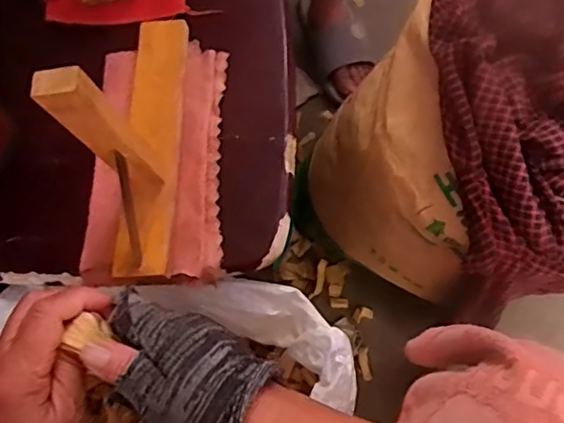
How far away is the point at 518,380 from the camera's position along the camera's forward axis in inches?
15.41

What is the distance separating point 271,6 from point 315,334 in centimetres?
34.0

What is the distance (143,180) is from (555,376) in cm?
36.7

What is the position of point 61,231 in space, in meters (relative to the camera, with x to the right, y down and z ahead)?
(-0.219, 0.019, 0.587)

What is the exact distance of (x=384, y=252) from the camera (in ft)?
2.48

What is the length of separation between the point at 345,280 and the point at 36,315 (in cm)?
62.8

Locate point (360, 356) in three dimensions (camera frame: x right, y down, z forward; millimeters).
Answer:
(120, 220, 865)

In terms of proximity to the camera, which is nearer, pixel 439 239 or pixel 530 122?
pixel 530 122

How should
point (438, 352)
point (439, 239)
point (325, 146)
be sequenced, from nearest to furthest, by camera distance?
point (438, 352) → point (439, 239) → point (325, 146)

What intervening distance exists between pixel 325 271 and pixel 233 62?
0.44 meters

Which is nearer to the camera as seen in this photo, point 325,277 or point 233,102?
point 233,102

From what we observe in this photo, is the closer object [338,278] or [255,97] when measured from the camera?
[255,97]

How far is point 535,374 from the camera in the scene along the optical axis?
15.30 inches

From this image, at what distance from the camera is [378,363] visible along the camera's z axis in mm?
875

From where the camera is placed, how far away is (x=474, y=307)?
63.3cm

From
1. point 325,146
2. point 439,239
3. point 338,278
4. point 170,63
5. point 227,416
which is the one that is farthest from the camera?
point 338,278

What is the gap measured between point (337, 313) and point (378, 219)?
0.24 metres

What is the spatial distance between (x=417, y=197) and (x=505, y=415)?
0.979 ft

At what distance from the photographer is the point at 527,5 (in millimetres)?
631

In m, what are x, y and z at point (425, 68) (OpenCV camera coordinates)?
(0.160, -0.160, 0.621)

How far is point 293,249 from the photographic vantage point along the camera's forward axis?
3.106 feet

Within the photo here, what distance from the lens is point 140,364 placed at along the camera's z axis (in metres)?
0.33

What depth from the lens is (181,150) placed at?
21.08 inches
